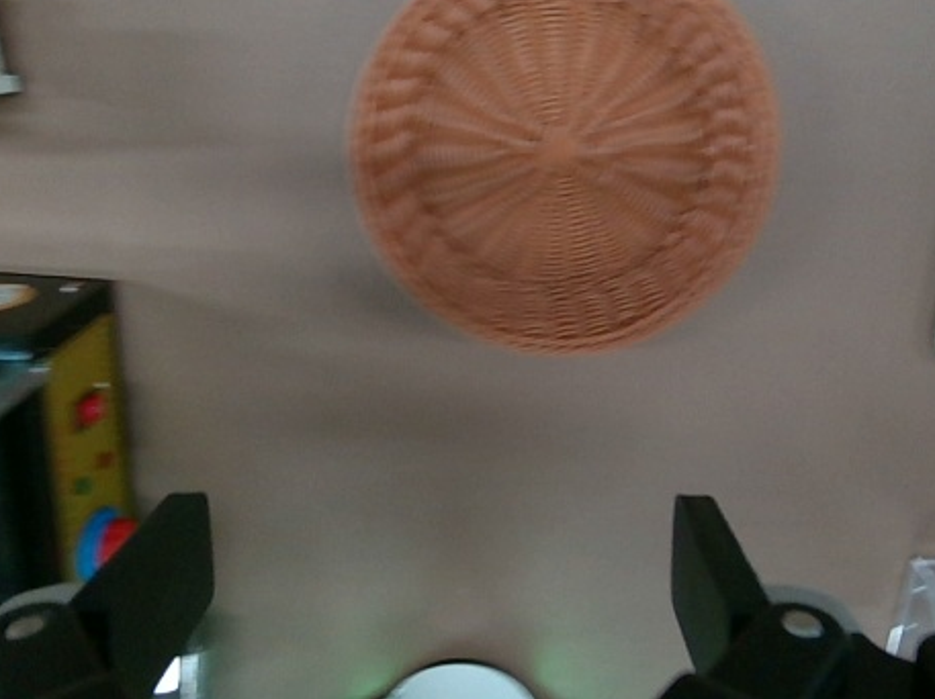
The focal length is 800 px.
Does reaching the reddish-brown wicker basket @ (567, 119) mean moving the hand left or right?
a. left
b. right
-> b.
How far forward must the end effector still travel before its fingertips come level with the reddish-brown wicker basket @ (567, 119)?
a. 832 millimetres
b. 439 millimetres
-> b.
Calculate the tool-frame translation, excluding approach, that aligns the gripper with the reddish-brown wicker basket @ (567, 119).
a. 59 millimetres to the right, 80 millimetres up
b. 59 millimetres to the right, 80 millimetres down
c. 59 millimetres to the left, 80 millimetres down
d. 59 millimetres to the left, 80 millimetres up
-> a.
